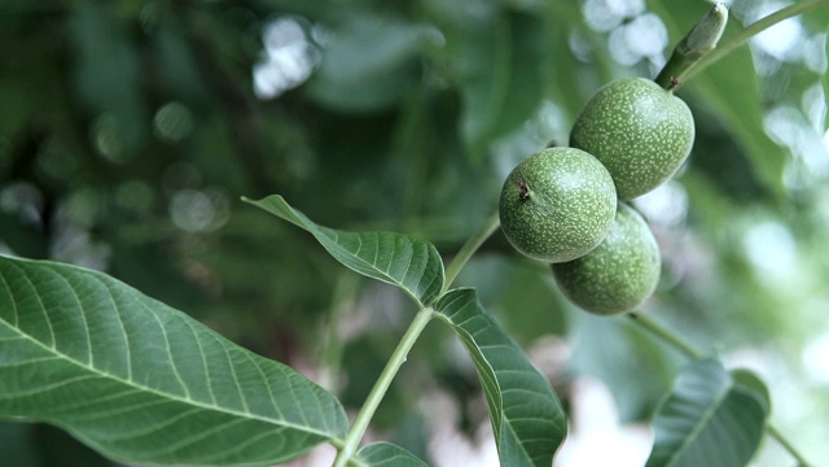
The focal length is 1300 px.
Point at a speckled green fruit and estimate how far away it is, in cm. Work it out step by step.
Location: (635, 134)
Endpoints: (588, 101), (681, 164)
Apparent span = √((681 - 588)² + (164 - 101)²) = 112 px
True span ≈ 3.9 cm
Depth = focal length × true span / apparent span = 1300 × 3.9 / 112 = 45.3 cm
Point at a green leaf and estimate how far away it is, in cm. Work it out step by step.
Location: (374, 252)
Endpoints: (245, 200), (442, 283)
Apparent span = √((442 - 245)² + (283 - 200)²) = 214 px
True span ≈ 7.1 cm
Depth = focal length × true span / apparent span = 1300 × 7.1 / 214 = 43.1 cm
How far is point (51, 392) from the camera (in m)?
0.38
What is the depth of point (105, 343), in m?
0.40
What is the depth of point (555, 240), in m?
0.43
